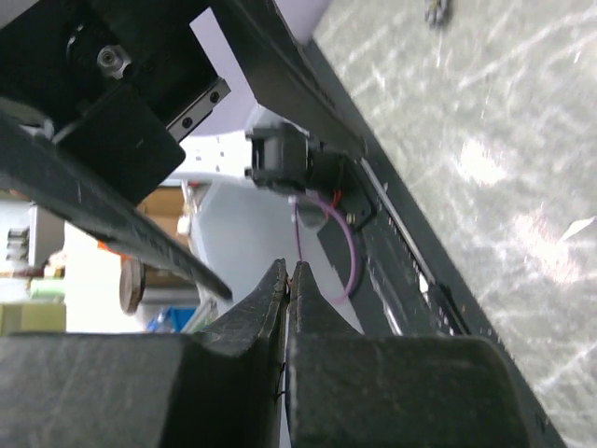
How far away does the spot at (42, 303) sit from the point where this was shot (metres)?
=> 2.084m
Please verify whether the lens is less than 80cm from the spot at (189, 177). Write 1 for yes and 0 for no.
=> 1
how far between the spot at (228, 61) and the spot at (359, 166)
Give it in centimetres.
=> 34.4cm
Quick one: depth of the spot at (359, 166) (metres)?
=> 0.525m
